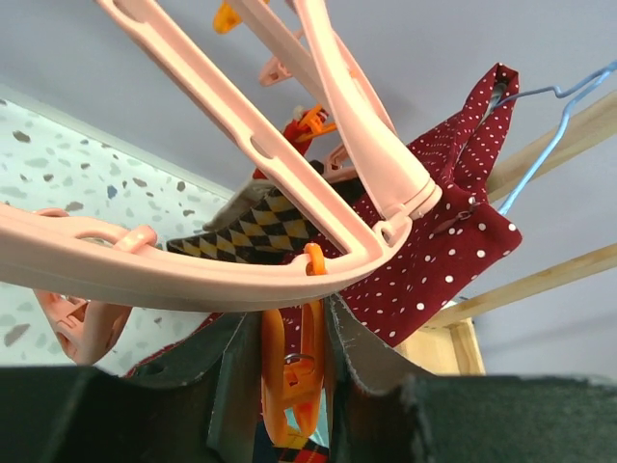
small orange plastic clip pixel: (289, 386)
